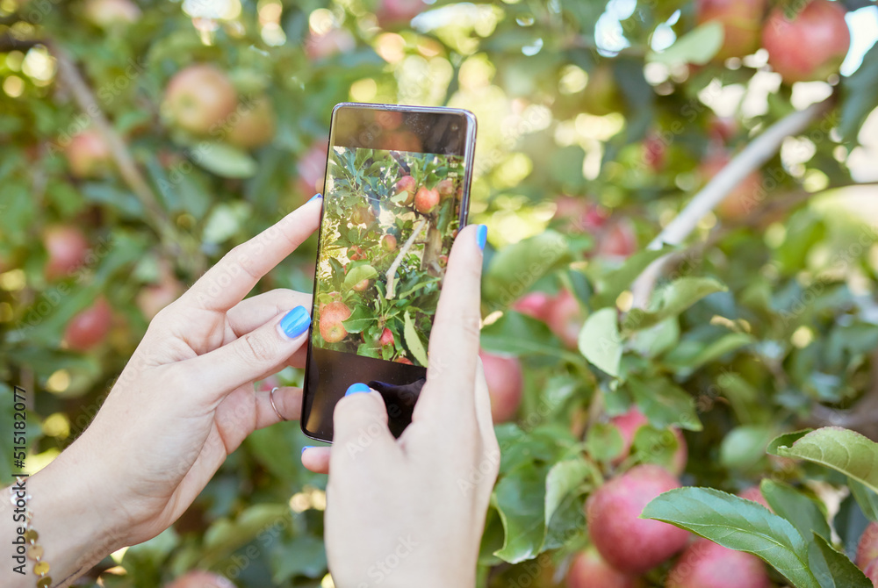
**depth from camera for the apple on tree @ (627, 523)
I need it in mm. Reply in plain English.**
450 mm from the camera.

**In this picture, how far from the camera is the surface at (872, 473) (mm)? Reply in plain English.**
Roughly 369 mm.

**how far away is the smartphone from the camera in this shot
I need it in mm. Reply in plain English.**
Depth: 422 mm.

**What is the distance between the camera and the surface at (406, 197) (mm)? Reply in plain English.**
It's about 415 mm away.

